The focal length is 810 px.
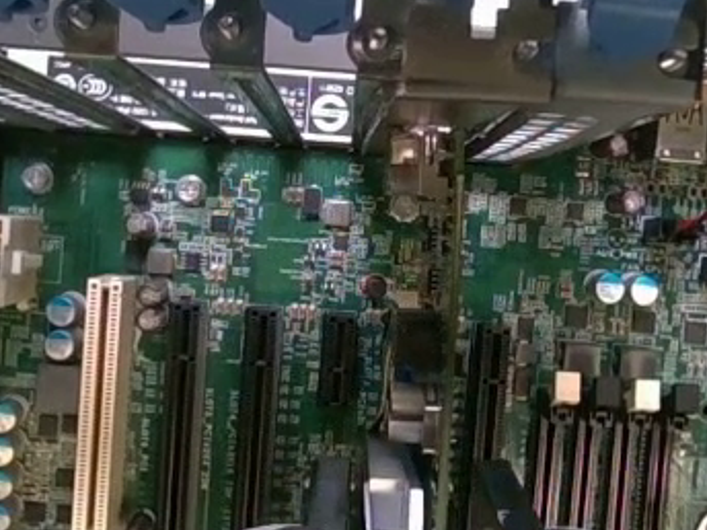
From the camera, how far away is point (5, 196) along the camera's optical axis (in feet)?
0.72

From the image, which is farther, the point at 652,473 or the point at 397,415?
the point at 652,473

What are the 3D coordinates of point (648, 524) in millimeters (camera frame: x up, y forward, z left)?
(-72, 224, -81)

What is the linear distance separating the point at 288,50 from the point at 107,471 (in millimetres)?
142

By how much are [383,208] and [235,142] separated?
44 millimetres

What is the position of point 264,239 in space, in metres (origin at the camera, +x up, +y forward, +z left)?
(0.007, 0.222, 0.025)

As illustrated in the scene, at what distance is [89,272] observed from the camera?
222 mm

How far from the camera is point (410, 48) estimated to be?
109 millimetres

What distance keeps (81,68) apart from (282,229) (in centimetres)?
10.3

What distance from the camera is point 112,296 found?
0.686ft

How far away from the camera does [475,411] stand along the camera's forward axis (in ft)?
0.73

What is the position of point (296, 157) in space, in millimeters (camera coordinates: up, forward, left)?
(30, 222, 16)

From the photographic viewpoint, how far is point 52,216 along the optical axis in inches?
8.70

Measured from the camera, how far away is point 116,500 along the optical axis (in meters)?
0.22

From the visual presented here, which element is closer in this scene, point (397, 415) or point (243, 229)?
point (397, 415)

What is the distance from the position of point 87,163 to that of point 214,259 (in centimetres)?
4.4

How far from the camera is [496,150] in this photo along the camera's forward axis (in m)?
0.18

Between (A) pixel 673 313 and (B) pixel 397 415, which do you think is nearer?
(B) pixel 397 415

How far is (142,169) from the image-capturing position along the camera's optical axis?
0.22 m

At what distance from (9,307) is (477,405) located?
0.429 ft

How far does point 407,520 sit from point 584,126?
0.08 m
